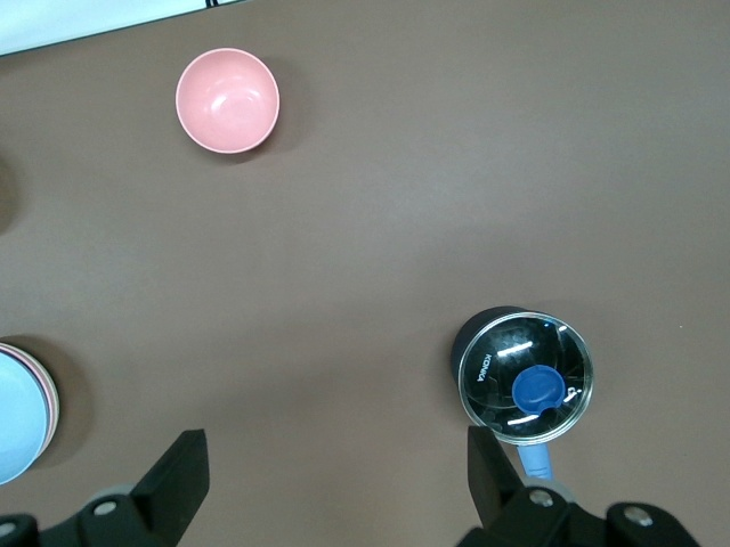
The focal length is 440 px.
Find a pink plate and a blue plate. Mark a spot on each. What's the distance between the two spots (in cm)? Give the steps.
Pink plate: at (226, 99), depth ~ 60.8 cm
Blue plate: at (24, 410), depth ~ 63.5 cm
Difference across the image ~ 53.5 cm
Depth difference = 63.5 - 60.8 = 2.7 cm
Distance = sqrt(difference across the image**2 + depth difference**2) = sqrt(53.5**2 + 2.7**2) = 53.6 cm
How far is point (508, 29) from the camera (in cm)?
61.0
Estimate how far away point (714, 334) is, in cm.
63.5
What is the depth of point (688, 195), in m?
0.622
